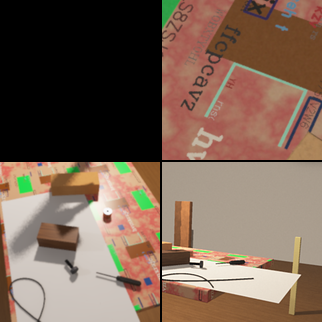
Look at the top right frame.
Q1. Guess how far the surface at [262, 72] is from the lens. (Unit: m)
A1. about 0.316 m

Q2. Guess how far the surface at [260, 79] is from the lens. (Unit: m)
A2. about 0.314 m

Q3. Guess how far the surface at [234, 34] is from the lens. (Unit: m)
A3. about 0.330 m

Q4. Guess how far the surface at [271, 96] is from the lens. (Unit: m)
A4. about 0.308 m

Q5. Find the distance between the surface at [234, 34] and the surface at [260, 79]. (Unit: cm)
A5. about 3.5 cm

